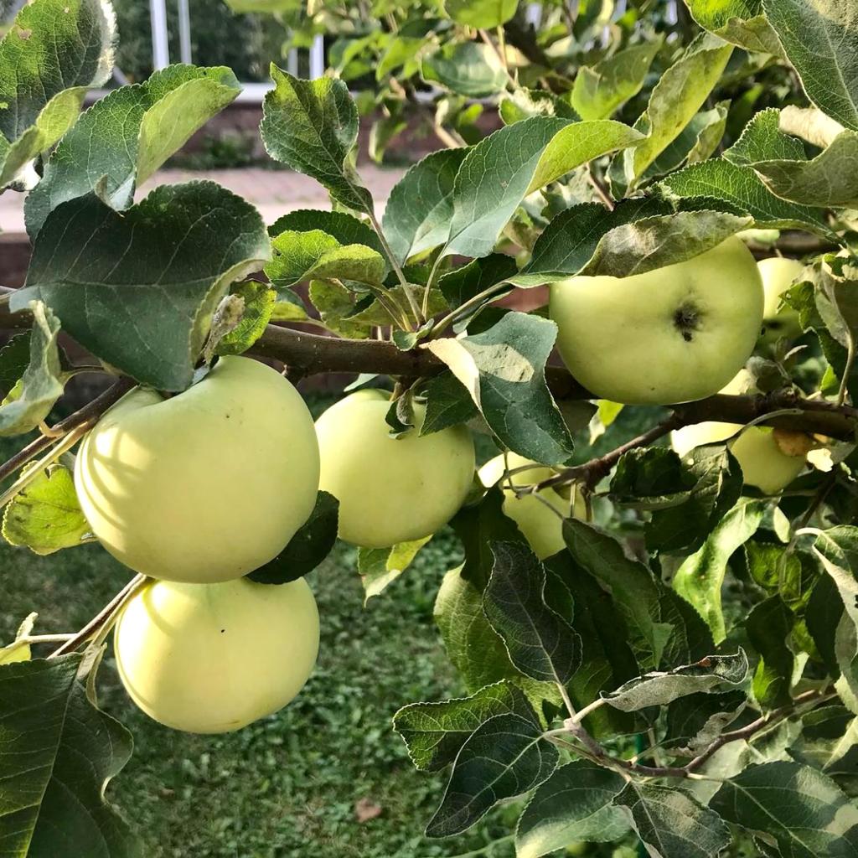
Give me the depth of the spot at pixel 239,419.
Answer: 42.3cm.
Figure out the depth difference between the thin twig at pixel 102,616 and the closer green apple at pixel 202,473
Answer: 10.3cm.
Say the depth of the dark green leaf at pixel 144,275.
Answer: 40.8cm.
